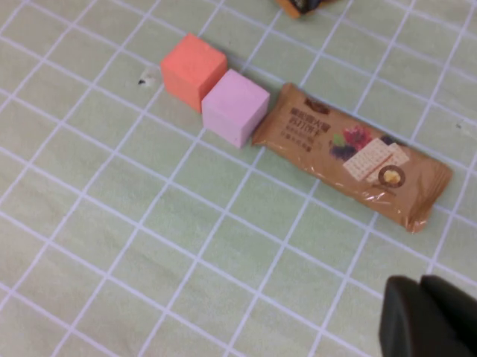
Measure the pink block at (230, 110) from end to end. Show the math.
Physical span ≈ 4.8 cm
Opposite edges: (216, 133), (251, 81)
Span in pixels = sqrt((251 - 216)^2 + (133 - 81)^2) = 63 px
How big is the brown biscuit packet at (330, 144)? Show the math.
Physical span ≈ 13.3 cm
Opposite edges: (271, 111), (434, 202)
Span in pixels = sqrt((434 - 271)^2 + (202 - 111)^2) = 187 px
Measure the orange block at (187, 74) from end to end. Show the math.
Physical span ≈ 4.7 cm
Opposite edges: (175, 95), (208, 44)
Span in pixels = sqrt((208 - 175)^2 + (95 - 44)^2) = 61 px
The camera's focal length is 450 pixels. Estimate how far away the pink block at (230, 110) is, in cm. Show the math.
Depth = focal length * physical span / span in pixels = 450 * 4.8 / 63 = 34.3 cm
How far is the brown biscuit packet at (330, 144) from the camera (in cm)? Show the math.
Depth = focal length * physical span / span in pixels = 450 * 13.3 / 187 = 32.0 cm
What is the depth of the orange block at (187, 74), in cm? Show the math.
Depth = focal length * physical span / span in pixels = 450 * 4.7 / 61 = 34.7 cm
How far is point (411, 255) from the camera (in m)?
0.319
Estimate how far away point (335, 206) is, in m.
0.331
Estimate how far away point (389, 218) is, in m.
0.322
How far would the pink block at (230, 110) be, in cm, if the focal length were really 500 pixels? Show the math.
Depth = focal length * physical span / span in pixels = 500 * 4.8 / 63 = 38.1 cm
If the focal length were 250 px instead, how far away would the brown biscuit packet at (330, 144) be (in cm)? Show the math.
Depth = focal length * physical span / span in pixels = 250 * 13.3 / 187 = 17.8 cm
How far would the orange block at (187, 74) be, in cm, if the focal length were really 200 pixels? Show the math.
Depth = focal length * physical span / span in pixels = 200 * 4.7 / 61 = 15.4 cm
